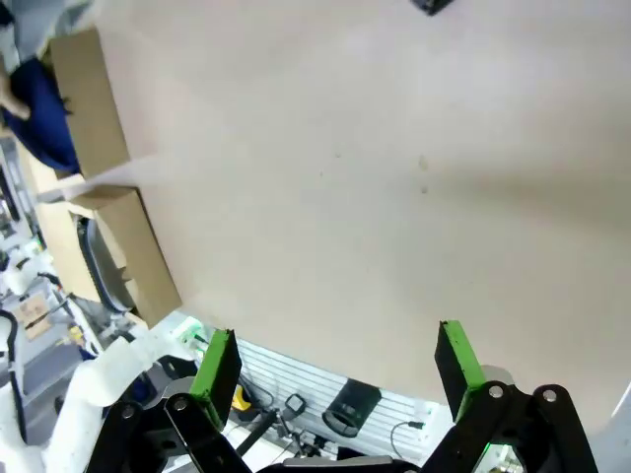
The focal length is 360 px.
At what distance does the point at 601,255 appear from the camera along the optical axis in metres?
0.21

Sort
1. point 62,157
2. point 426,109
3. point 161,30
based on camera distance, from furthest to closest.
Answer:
point 62,157
point 161,30
point 426,109

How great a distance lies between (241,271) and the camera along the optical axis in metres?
0.47

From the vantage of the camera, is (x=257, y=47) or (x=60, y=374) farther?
(x=60, y=374)

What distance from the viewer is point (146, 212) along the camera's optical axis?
0.56 meters

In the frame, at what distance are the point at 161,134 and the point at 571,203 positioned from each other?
0.47m

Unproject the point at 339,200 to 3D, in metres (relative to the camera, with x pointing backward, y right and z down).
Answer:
(-0.329, 0.022, -0.039)

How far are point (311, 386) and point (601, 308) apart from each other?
673 millimetres

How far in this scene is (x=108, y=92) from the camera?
0.46 metres

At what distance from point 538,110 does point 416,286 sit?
0.621 feet

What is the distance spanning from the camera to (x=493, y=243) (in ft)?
0.86

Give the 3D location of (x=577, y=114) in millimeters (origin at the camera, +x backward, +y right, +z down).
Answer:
(-182, 172, -84)

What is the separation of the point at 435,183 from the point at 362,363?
25.0cm

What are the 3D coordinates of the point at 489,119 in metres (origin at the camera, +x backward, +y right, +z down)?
(-0.221, 0.121, -0.086)

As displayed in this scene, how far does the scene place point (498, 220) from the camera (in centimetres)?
25.1

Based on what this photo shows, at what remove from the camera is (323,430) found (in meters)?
0.85

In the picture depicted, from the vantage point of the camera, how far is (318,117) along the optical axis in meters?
0.30

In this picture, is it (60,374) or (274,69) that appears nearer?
(274,69)

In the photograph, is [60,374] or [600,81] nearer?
[600,81]

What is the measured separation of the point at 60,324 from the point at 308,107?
2.89m

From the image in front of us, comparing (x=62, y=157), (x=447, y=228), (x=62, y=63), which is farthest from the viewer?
(x=62, y=157)

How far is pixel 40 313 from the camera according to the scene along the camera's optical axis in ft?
7.25

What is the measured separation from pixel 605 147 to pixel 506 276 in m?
0.13
